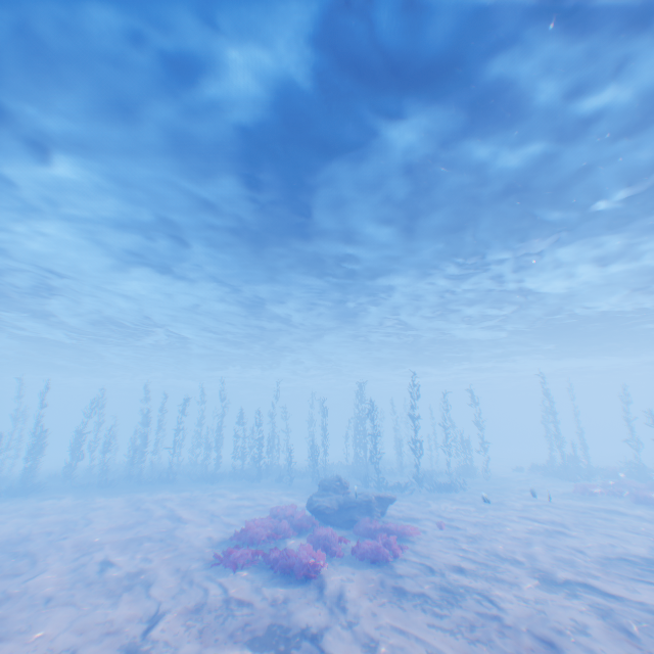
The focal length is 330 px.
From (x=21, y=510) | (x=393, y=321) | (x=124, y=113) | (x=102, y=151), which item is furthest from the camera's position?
(x=393, y=321)

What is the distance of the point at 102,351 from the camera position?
37906mm

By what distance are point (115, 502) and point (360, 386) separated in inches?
774

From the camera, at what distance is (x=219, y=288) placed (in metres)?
21.1

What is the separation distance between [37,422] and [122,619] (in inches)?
899

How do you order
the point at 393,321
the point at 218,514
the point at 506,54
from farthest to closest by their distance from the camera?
the point at 393,321
the point at 218,514
the point at 506,54

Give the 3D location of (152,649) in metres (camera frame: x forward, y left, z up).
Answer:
(6.39, 3.40, -6.30)

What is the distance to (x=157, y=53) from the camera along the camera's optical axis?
7836 mm

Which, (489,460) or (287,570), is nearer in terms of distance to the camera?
(287,570)

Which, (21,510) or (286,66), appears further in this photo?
(21,510)

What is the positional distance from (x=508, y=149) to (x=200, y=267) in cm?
1522

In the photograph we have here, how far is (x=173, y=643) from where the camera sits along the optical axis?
657cm

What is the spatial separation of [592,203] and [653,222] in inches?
155

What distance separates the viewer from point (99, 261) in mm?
17531

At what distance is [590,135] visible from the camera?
10125 millimetres

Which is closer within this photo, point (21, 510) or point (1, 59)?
point (1, 59)

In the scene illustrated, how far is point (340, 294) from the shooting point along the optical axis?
2222 cm

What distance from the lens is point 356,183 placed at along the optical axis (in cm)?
1205

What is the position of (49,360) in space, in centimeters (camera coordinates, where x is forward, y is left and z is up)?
(4278, 3630, -434)

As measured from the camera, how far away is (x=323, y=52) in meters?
7.84

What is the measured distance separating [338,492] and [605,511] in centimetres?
1345

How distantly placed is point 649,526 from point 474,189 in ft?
52.3

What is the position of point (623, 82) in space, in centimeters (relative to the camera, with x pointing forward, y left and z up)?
(856, -777, 641)
